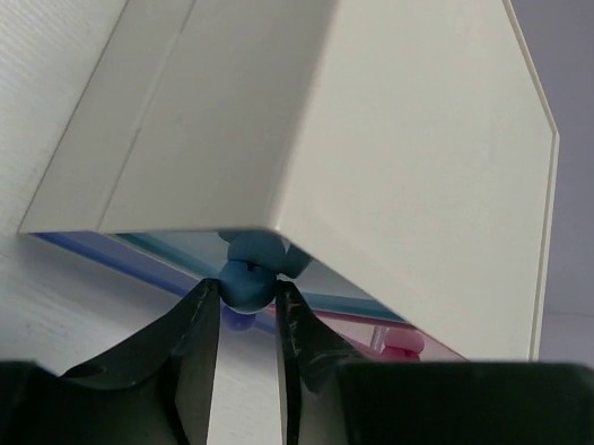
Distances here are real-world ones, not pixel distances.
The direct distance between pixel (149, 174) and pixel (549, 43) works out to 358 mm.
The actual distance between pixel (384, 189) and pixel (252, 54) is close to 57 mm.
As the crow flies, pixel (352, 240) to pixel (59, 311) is 161 mm.
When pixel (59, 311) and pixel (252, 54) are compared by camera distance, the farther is pixel (59, 311).
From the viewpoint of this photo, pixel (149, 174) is 137 mm away.
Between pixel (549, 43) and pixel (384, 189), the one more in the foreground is pixel (384, 189).
